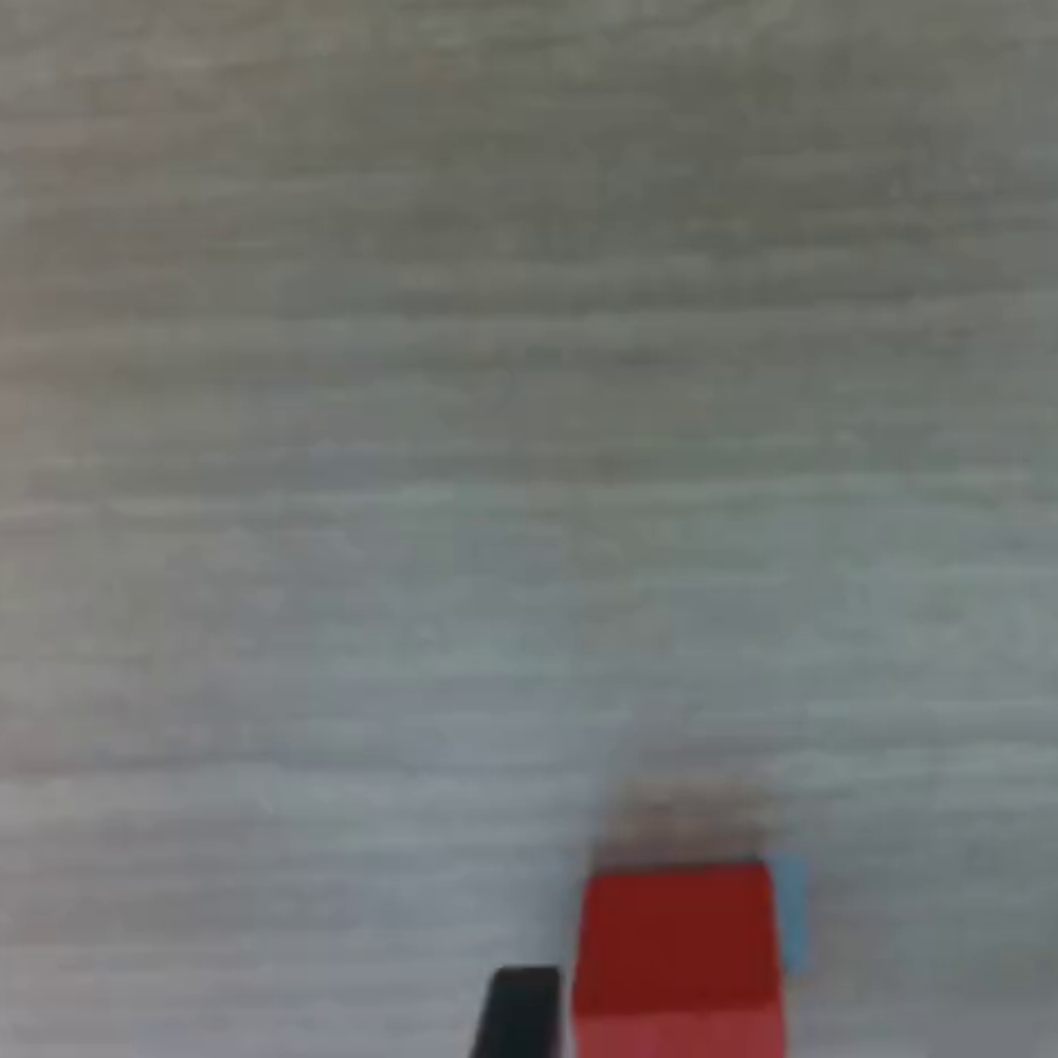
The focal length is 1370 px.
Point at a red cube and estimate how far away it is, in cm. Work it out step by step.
Pixel: (677, 977)
Edge pixels: (578, 960), (779, 960)
Apparent size = 779 - 578 = 201 px
Actual size ≈ 2.5 cm
Distance from the camera = focal length × actual size / apparent size = 1370 × 2.5 / 201 = 17.0 cm
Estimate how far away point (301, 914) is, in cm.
19.1
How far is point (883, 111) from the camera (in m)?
0.143
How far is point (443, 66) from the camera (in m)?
0.142
